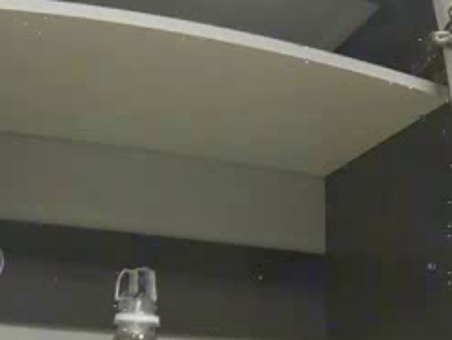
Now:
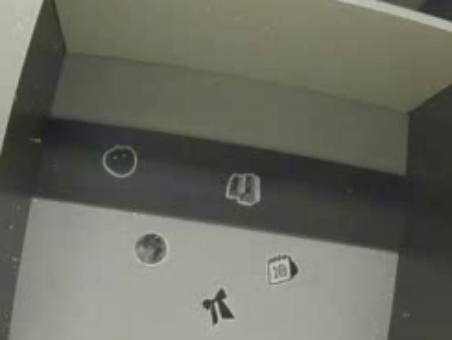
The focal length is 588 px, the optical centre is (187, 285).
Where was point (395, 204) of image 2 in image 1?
[314, 288]
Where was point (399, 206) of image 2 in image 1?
[319, 290]
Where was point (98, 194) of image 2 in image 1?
out of view
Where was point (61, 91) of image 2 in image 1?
out of view
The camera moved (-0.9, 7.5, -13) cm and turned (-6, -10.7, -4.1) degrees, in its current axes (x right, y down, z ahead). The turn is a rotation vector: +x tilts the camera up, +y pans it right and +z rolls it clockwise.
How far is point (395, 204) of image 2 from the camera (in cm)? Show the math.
Same point in image 1: (314, 288)
Lens distortion: too large to triangulate
Depth by eye ~ 74.7 cm
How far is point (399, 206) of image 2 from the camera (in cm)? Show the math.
Same point in image 1: (319, 290)
Lens distortion: too large to triangulate
Depth by eye ~ 74.7 cm
